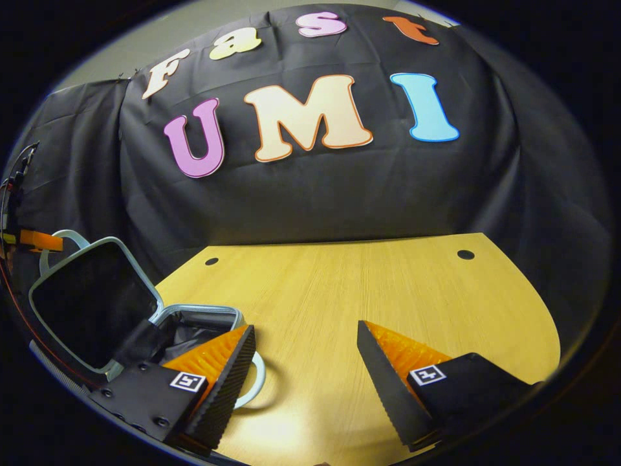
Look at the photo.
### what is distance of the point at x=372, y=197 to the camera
24.0 inches.

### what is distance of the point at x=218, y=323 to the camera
13.2 inches.

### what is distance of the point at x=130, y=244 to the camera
26.6 inches.

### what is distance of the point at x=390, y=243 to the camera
24.7 inches.

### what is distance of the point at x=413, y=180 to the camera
22.2 inches.

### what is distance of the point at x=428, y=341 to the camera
10.6 inches.

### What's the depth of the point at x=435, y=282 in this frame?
The camera is 16.2 inches from the point at x=435, y=282.

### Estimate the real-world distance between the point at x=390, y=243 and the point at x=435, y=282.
~9.4 inches

